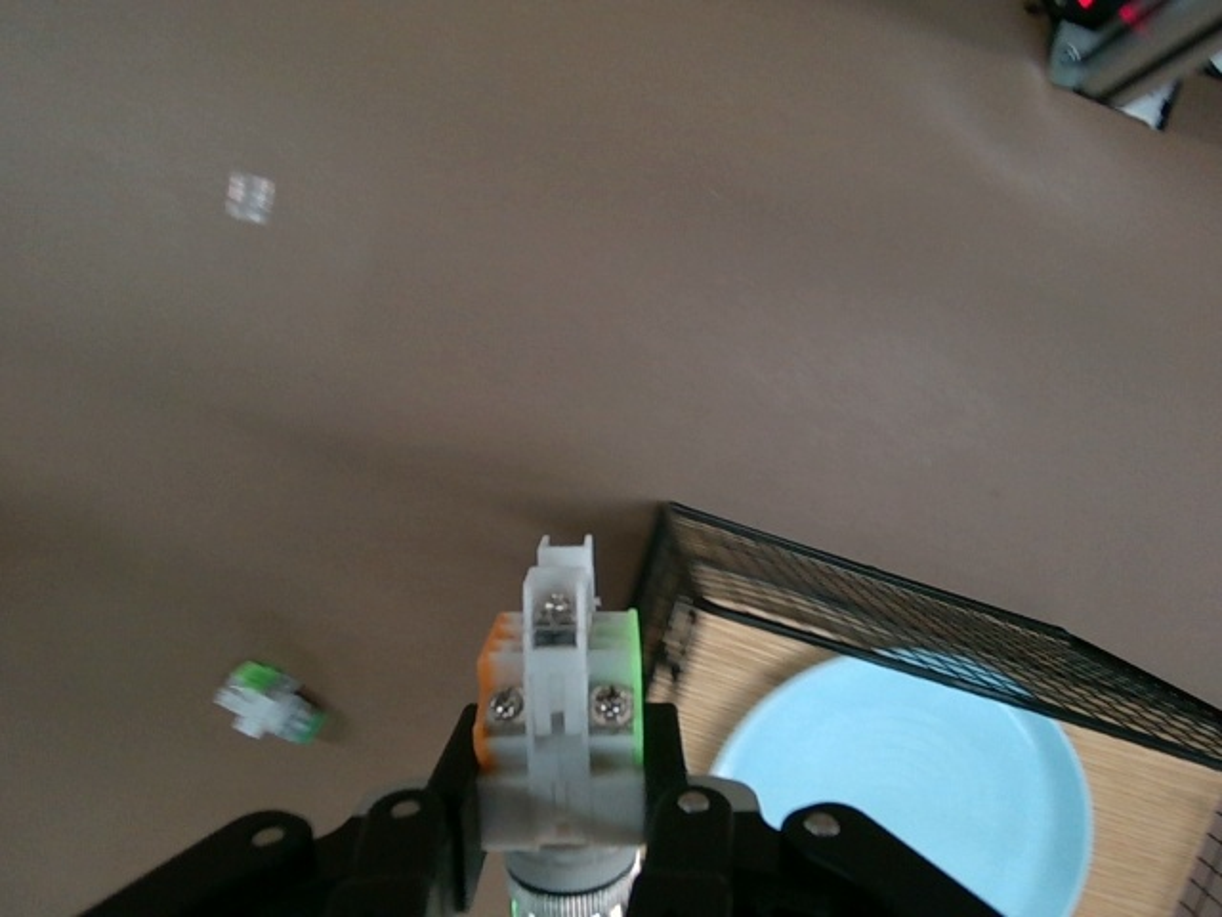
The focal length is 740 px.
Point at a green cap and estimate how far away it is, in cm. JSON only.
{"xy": [268, 702], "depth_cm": 49.0}
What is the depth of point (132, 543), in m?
0.52
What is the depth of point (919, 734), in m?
0.35
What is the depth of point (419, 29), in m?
0.47
